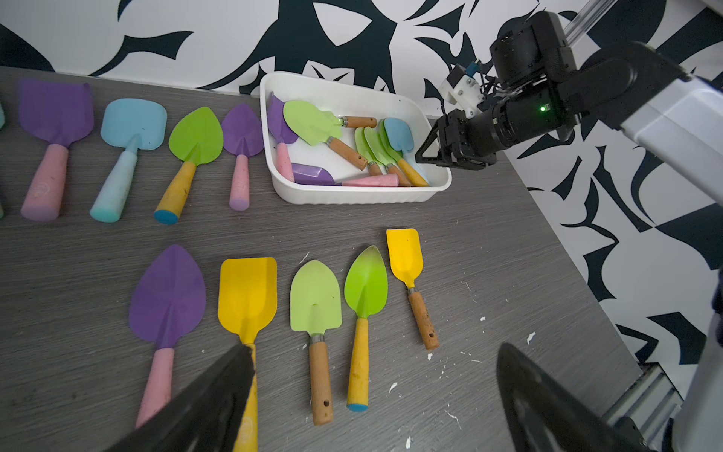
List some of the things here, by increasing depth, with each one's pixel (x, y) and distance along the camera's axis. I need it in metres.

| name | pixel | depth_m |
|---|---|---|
| purple trowel | [168, 302] | 0.293 |
| yellow shovel | [248, 301] | 0.318 |
| green trowel | [315, 308] | 0.357 |
| light blue shovel | [133, 124] | 0.368 |
| green trowel | [366, 287] | 0.396 |
| purple trowel | [304, 174] | 0.442 |
| yellow shovel | [406, 261] | 0.445 |
| purple trowel | [241, 128] | 0.447 |
| purple trowel | [278, 126] | 0.458 |
| white plastic bin | [341, 99] | 0.540 |

